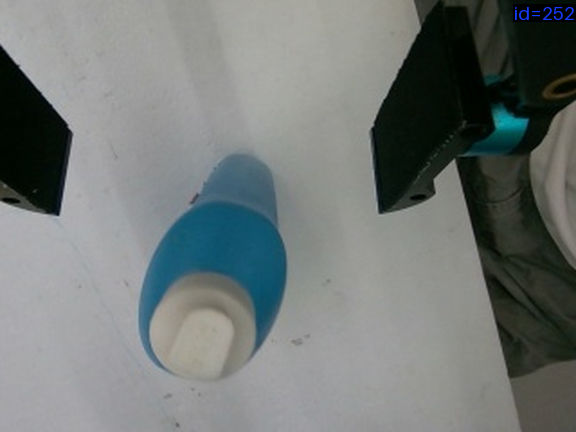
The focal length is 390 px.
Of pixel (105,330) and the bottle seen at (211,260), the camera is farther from pixel (105,330).
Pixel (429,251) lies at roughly thirty-two centimetres from the camera.
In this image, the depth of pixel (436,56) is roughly seven centimetres.
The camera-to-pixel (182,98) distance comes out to twenty-eight centimetres.
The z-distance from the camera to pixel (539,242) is thirty-eight centimetres.
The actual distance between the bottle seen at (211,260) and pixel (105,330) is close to twenty-five centimetres.
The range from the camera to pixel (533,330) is forty centimetres.
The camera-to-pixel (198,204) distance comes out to fourteen centimetres.
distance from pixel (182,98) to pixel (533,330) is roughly forty centimetres
